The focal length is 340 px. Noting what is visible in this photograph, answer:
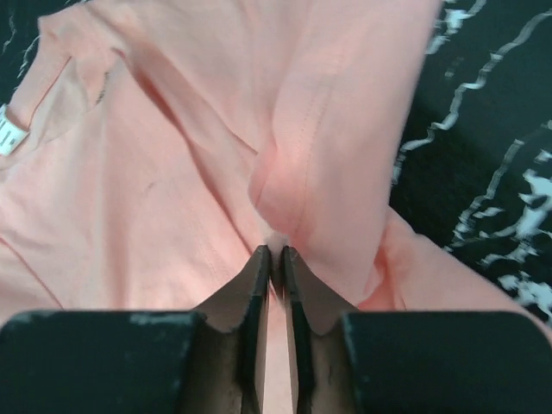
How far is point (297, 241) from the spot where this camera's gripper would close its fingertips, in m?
0.014

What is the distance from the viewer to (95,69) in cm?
21.9

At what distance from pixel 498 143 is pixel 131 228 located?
21.4 cm

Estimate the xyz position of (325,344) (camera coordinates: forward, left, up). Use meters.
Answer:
(0.046, -0.006, -0.018)

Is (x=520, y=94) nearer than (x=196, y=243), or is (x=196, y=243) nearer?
(x=520, y=94)

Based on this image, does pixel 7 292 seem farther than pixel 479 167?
Yes

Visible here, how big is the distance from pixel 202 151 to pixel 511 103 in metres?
0.167

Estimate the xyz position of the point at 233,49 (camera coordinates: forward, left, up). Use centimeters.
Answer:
(20.0, 2.8, 9.6)

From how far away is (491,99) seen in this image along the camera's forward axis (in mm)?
168

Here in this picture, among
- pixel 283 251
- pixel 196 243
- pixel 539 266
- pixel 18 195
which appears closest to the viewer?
pixel 283 251

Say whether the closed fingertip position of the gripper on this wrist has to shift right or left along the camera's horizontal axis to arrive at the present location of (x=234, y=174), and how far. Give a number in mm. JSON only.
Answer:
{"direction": "left", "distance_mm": 25}

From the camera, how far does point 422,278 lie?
0.534 feet

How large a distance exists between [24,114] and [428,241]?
0.921 feet

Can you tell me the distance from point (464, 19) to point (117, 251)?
0.239 metres

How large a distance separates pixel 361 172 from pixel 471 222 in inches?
2.48

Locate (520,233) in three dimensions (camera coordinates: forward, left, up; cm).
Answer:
(16.4, -11.8, -1.1)

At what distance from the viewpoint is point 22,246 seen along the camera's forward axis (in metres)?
0.236

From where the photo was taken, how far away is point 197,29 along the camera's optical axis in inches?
8.10

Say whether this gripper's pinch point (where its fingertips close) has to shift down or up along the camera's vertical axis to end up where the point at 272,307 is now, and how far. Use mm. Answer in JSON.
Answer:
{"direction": "down", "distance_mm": 36}

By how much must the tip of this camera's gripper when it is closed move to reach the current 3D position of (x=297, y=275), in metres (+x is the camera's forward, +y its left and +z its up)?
(-0.042, -0.007, -0.001)

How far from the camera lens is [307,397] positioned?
0.069 meters

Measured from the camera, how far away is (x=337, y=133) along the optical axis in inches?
6.35

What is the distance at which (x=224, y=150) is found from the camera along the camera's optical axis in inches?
7.95

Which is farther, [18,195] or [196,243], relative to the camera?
[18,195]

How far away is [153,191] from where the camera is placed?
0.211m

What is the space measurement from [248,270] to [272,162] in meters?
0.069

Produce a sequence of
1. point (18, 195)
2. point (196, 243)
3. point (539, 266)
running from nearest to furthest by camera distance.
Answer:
1. point (539, 266)
2. point (196, 243)
3. point (18, 195)
